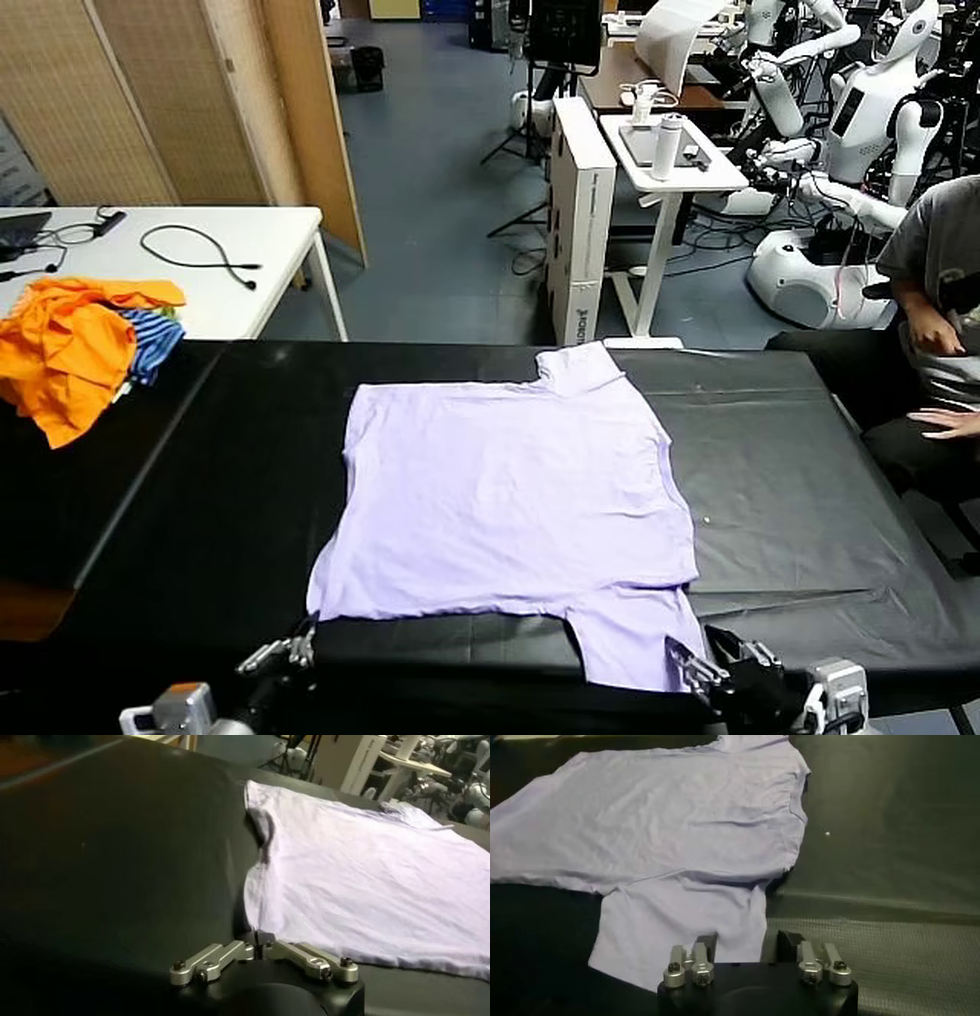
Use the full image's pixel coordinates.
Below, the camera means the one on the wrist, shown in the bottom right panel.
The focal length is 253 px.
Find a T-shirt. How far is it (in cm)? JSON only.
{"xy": [681, 849], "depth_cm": 32.2}
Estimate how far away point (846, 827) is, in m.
0.310
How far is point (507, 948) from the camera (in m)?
0.272
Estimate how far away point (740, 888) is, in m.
0.276
